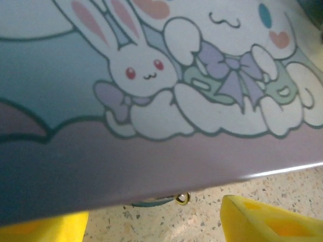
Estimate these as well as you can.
**Question:** In this image, how far are the gripper's fingertips from the padlock near (x=156, y=203)? Report lengths in centimetres. Roughly is fine. Digits only.
**Answer:** 2

